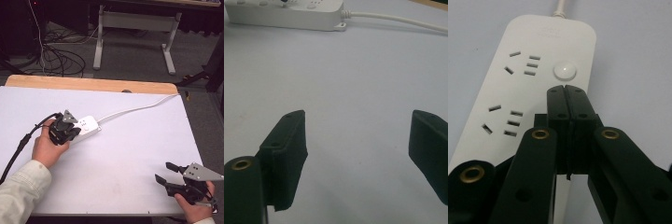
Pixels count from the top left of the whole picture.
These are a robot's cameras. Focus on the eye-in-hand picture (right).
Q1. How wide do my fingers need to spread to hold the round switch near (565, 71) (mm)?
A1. 15 mm

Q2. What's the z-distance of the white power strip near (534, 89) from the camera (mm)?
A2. 133 mm

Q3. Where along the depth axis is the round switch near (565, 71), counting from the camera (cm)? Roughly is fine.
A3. 14 cm

